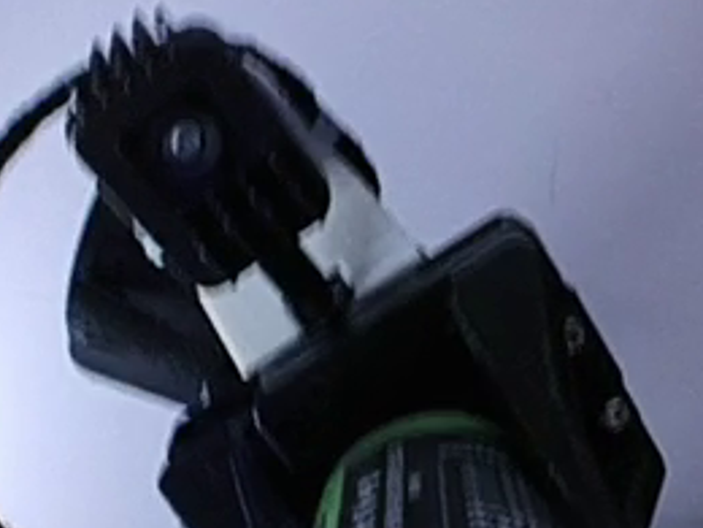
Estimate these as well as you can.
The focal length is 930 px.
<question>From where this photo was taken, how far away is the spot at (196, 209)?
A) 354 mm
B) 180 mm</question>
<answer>B</answer>
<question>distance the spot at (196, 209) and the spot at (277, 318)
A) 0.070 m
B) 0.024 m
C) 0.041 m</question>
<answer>C</answer>
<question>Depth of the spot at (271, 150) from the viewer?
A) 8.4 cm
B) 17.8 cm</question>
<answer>B</answer>
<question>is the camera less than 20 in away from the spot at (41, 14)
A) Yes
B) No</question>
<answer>B</answer>
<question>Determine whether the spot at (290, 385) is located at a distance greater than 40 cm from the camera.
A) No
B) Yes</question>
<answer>A</answer>
